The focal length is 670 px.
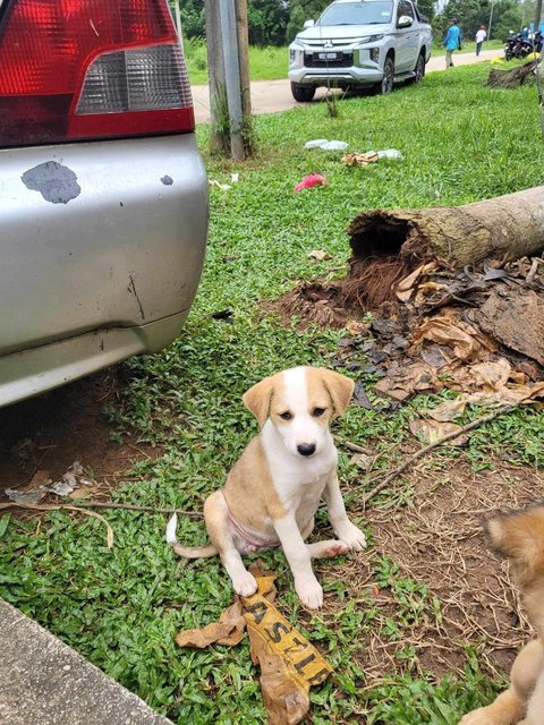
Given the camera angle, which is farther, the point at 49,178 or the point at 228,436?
the point at 228,436

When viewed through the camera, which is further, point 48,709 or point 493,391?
point 493,391

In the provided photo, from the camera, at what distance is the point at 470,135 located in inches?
383

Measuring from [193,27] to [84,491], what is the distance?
3965 cm

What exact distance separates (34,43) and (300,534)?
2.05 m

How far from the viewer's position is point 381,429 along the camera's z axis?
3535mm

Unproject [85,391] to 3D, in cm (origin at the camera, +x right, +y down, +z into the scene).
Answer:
(-102, 16, 369)

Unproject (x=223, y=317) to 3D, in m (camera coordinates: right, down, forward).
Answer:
(-0.34, -0.32, 4.76)

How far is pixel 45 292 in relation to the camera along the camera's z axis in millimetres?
2289

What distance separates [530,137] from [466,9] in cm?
5234

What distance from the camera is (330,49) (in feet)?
52.5

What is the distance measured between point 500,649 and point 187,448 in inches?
66.9

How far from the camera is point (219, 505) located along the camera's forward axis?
9.16 ft

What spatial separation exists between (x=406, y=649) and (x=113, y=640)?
1.03m

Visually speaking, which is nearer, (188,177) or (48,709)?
(48,709)

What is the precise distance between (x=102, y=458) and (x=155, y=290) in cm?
108

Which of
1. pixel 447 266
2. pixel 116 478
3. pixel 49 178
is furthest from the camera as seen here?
pixel 447 266

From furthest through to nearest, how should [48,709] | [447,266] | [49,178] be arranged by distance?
[447,266], [49,178], [48,709]

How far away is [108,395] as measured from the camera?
3.67m

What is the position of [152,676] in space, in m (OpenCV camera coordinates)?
(-0.39, 1.04, 2.22)

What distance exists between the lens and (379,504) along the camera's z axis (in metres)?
3.05

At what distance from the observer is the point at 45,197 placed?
220 cm

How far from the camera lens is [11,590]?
248 centimetres
